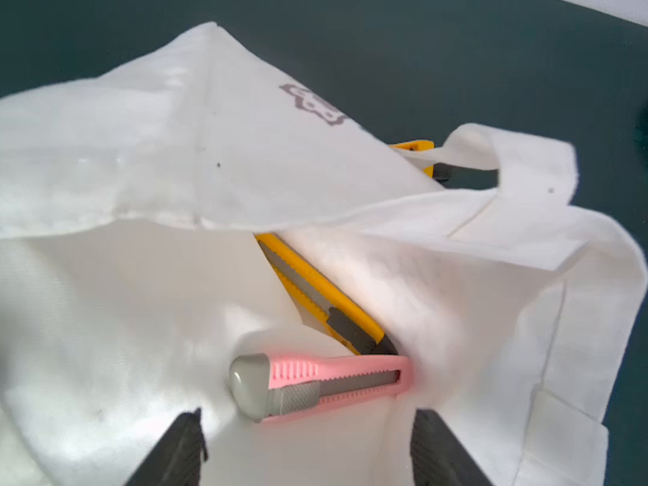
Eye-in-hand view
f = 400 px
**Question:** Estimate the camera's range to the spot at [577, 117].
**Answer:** Approximately 42.5 cm

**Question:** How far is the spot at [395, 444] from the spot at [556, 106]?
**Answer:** Approximately 35.7 cm

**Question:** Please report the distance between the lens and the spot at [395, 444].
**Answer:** Approximately 25.2 cm

